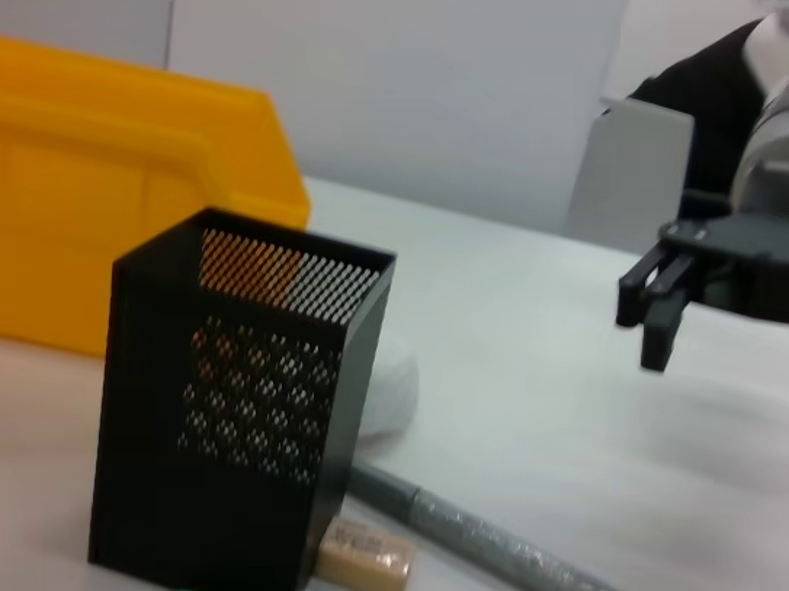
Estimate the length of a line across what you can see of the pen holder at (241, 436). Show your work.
Real span ≈ 12.9 cm
Edge pixels: (183, 589), (263, 223)
Span in pixels = √((263 - 183)² + (589 - 223)²) = 375 px
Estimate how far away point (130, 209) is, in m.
0.39
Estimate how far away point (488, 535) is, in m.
0.34
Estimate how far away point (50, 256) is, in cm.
40.5
